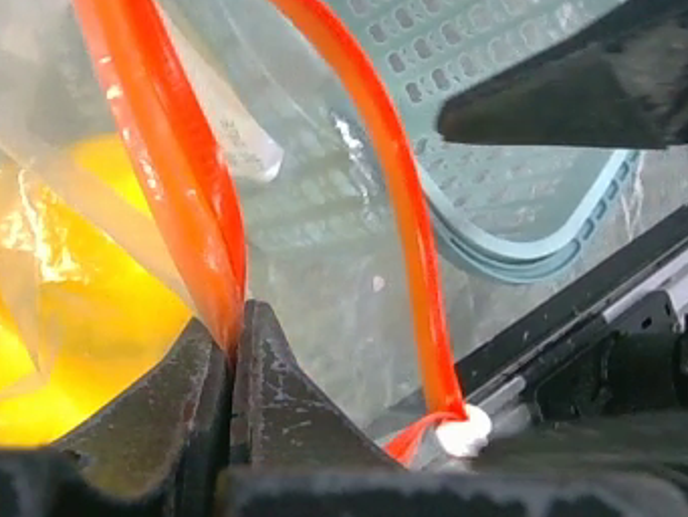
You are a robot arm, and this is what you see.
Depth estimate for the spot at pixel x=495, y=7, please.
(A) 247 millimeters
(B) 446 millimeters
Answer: B
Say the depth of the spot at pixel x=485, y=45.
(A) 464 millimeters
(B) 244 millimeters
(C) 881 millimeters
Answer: A
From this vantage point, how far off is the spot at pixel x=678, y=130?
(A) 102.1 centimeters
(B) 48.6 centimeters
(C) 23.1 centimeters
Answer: C
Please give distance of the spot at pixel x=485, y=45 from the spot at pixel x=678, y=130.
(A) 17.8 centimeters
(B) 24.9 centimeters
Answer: B
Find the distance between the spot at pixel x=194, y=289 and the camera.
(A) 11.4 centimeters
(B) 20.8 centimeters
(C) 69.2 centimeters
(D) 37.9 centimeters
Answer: A
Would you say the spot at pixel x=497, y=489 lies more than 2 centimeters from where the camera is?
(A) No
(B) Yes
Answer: B
